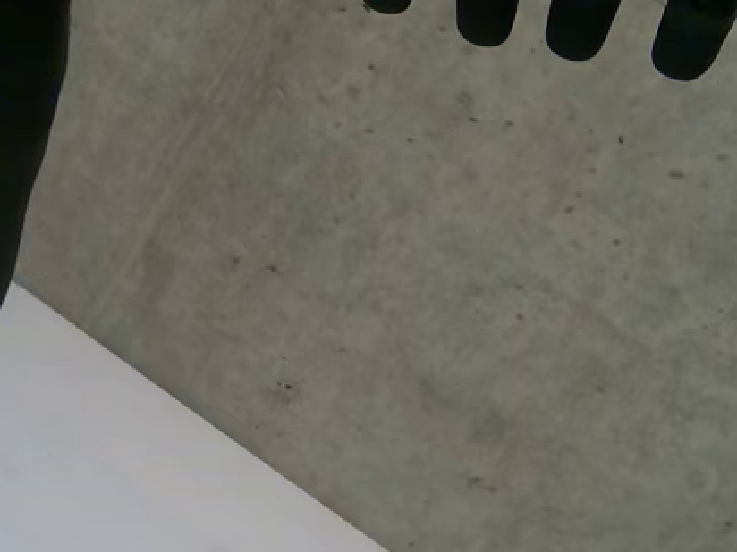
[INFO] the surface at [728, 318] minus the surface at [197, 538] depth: 120 mm.
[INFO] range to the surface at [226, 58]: 692 mm.
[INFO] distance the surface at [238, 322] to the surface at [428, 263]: 197 mm.
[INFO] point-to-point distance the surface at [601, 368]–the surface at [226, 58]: 466 mm.
